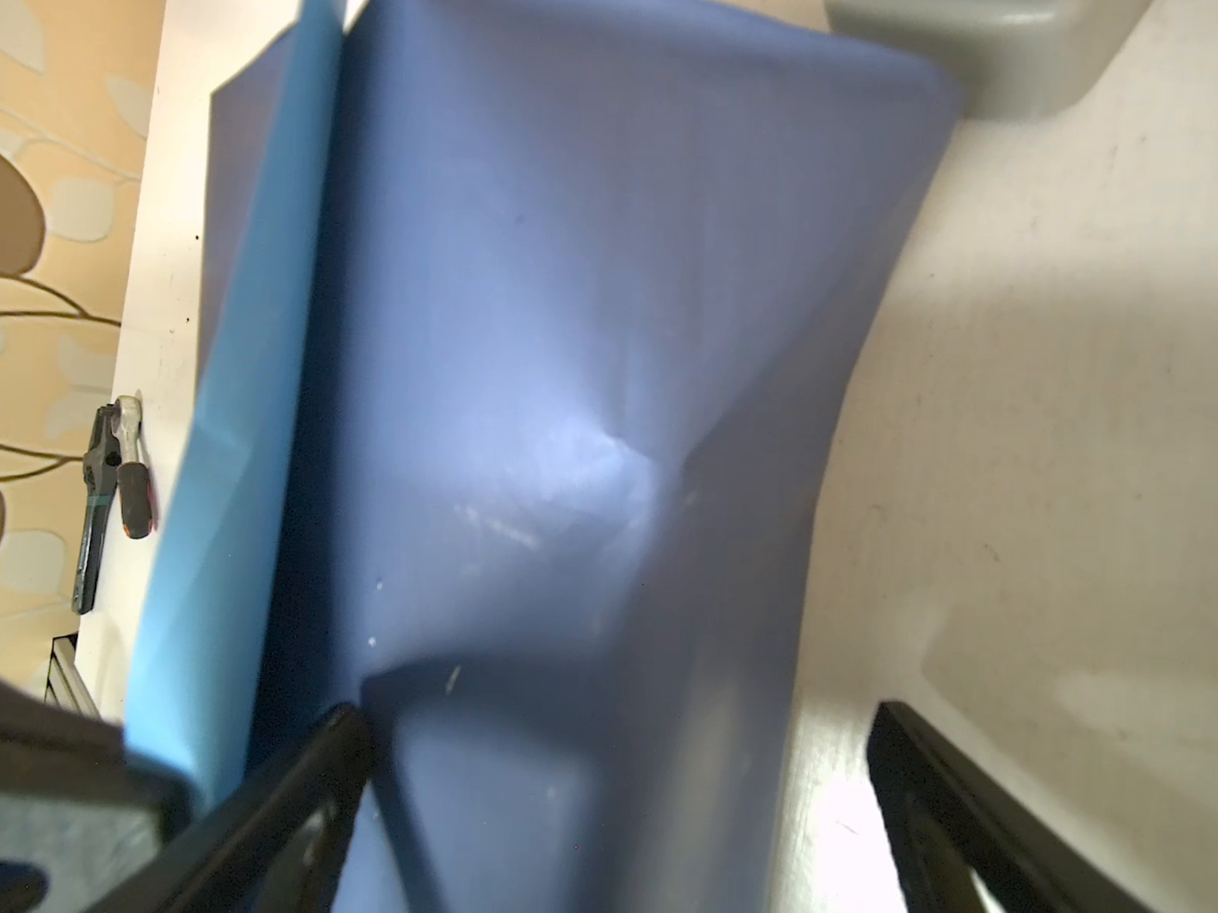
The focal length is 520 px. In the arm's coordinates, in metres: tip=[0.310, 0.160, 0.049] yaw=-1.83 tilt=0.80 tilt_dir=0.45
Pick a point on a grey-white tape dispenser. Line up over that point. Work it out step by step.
Grey-white tape dispenser: at (946, 30)
Where the gripper would land: (717, 668)
Offset right in the picture ≈ 0.057 m
Offset up in the picture ≈ 0.118 m
Picture right, in the arm's axes = (cos(yaw), sin(yaw)) = (cos(-1.83), sin(-1.83)) = (-0.256, -0.967)
Picture up, in the arm's axes = (-sin(yaw), cos(yaw)) = (0.967, -0.256)
Move = offset right × picture right + offset up × picture up = 0.057 × (-0.256, -0.967) + 0.118 × (0.967, -0.256) = (0.100, -0.085) m
Target = tip + move = (0.310, 0.160) + (0.100, -0.085) = (0.410, 0.075) m
Distance to move = √(0.100² + (-0.085)²) = 0.131 m
Lined up before the move (within 0.02 m)? 0.131 ≥ 0.02, so no
